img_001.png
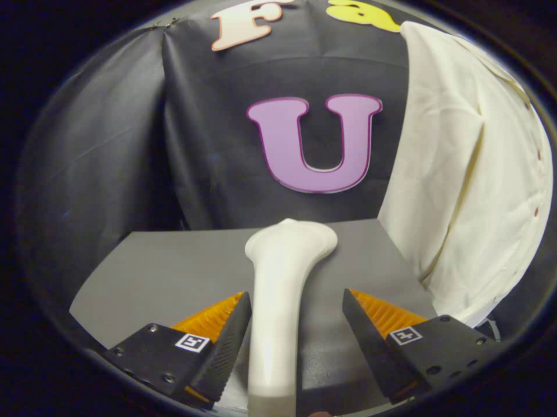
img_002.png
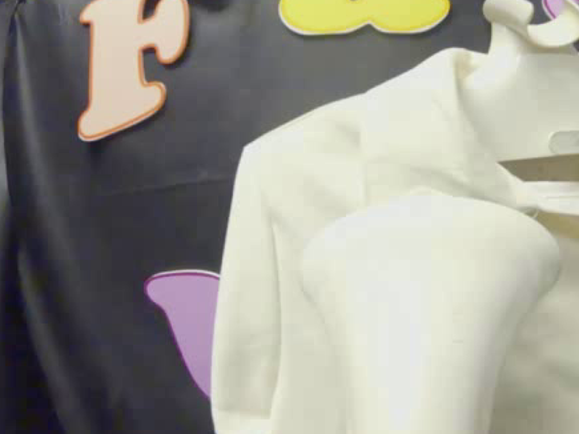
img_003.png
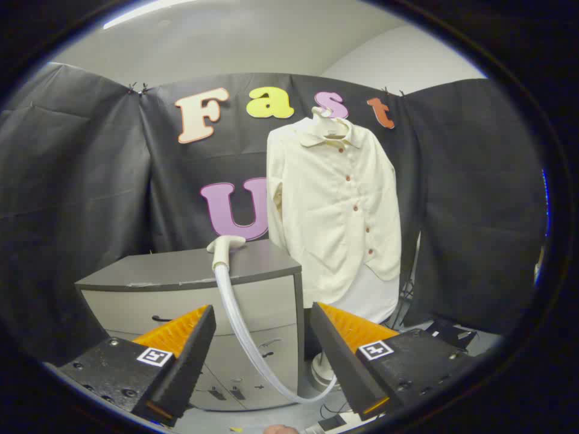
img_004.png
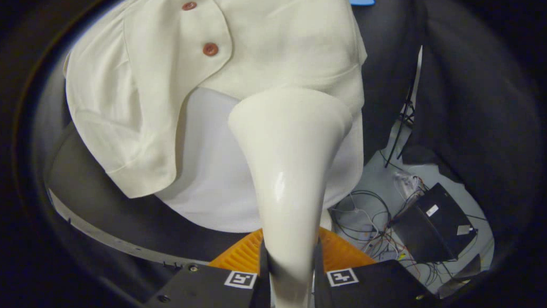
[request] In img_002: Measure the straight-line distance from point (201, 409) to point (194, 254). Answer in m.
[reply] 0.288
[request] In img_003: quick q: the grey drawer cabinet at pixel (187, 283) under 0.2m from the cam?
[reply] No.
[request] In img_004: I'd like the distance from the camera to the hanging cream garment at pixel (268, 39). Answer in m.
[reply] 0.123
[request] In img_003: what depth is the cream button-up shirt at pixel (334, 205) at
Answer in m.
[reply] 0.614
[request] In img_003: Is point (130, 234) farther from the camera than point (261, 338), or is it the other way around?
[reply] point (130, 234)
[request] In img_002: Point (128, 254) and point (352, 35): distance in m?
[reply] 0.475
